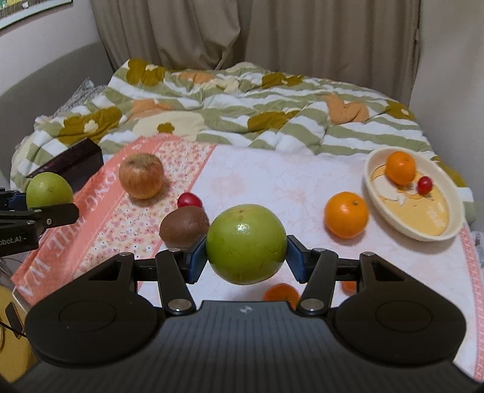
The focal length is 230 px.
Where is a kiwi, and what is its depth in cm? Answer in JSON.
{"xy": [187, 223], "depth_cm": 24.7}
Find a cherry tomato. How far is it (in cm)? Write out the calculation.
Position in the image: (187, 198)
Edges: (177, 200), (200, 199)
Size in the image = √((200 - 177)² + (200 - 199)²) = 23 px
Physical size ≈ 3.2 cm
Distance from the camera = focal length × physical size / size in the image = 230 × 3.2 / 23 = 32.0 cm
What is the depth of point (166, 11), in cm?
101.4
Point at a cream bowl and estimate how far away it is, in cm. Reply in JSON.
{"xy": [377, 158], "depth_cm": 33.5}
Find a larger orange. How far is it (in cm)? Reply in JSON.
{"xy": [347, 210], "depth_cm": 24.4}
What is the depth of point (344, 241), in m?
0.261
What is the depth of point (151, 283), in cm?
23.1
